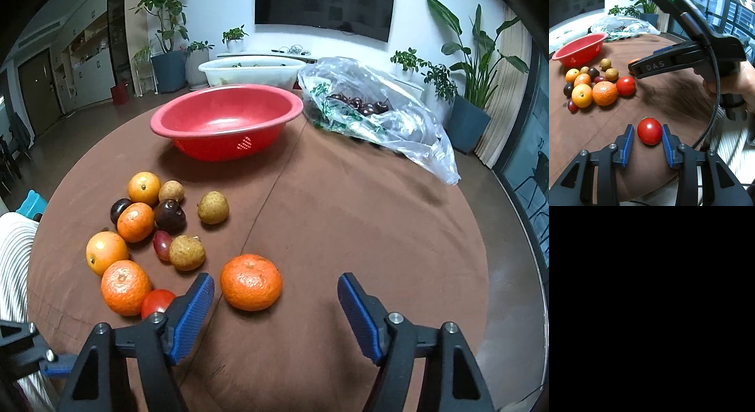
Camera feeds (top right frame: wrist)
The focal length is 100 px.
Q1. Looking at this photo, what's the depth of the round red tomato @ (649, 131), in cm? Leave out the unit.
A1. 10.3

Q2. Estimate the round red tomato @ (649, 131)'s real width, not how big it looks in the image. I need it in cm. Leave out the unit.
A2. 2.9

